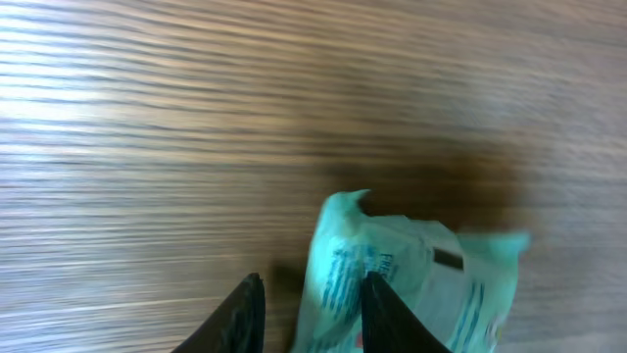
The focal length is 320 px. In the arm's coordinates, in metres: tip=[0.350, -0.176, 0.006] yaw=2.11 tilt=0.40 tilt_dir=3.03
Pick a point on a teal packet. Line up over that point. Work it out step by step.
Teal packet: pixel (449, 273)
Going straight down, the gripper lands at: (311, 289)
Error right in the image ≈ 0.045 m
Error up in the image ≈ 0.002 m
Image right, in the arm's axes = (cos(yaw), sin(yaw)) = (cos(2.11), sin(2.11)) = (-0.513, 0.858)
Image up, in the arm's axes = (-sin(yaw), cos(yaw)) = (-0.858, -0.513)
Move = error right × image right + error up × image up = 0.045 × (-0.513, 0.858) + 0.002 × (-0.858, -0.513) = (-0.025, 0.038) m
Target = tip + move = (0.350, -0.176) + (-0.025, 0.038) = (0.325, -0.138) m
Length of the move = √((-0.025)² + 0.038²) = 0.045 m
Lined up already (within 0.02 m)? 0.045 ≥ 0.02, so no
